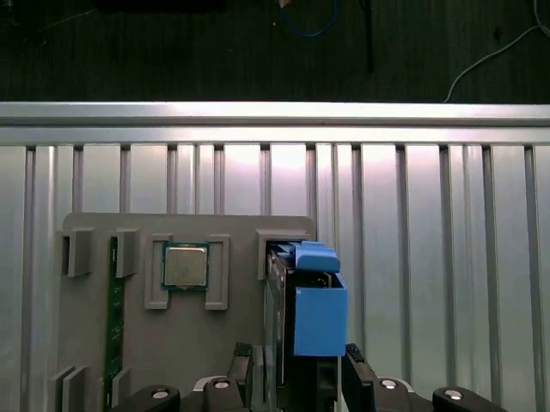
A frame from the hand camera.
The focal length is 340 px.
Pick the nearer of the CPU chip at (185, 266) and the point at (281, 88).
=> Going with the CPU chip at (185, 266).
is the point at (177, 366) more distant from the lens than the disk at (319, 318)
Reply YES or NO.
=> YES
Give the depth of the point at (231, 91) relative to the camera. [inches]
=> It's about 43.4 inches away.
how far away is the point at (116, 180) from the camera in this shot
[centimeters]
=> The depth is 28.2 centimeters.
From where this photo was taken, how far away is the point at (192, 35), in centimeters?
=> Somewhere near 110.5 centimeters.
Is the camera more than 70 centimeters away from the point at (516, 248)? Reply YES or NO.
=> NO
